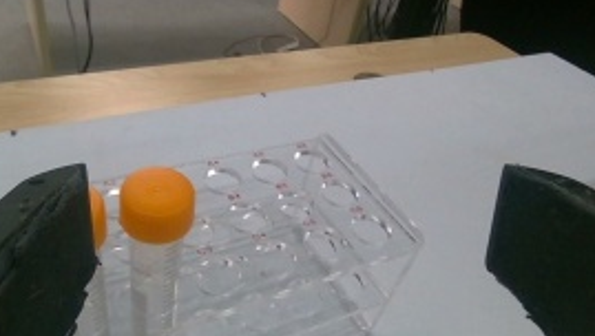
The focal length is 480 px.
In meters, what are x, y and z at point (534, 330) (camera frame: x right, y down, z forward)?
(0.130, 0.090, 0.279)

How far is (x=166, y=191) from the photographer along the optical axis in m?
0.13

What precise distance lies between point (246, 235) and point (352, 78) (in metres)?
0.35

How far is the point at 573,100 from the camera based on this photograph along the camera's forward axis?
1.723 feet

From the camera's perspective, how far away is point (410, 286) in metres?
0.28

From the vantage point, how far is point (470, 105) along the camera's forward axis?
47.3cm

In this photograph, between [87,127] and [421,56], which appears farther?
[421,56]

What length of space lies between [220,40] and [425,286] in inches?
73.38

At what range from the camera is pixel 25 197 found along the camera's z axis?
7.6 centimetres

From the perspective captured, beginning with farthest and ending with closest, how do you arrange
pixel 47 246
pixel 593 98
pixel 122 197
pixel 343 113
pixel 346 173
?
1. pixel 593 98
2. pixel 343 113
3. pixel 346 173
4. pixel 122 197
5. pixel 47 246

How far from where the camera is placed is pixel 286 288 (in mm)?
179

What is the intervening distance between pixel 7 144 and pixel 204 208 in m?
0.19

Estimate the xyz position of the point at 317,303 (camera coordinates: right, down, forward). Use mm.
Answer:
(9, 63, 222)

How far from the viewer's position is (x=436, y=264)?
0.992 feet

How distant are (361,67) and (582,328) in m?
0.47

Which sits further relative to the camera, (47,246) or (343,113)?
(343,113)

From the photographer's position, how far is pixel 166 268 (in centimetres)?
14.0

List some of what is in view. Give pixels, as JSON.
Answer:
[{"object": "clear plastic rack", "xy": [293, 248]}]
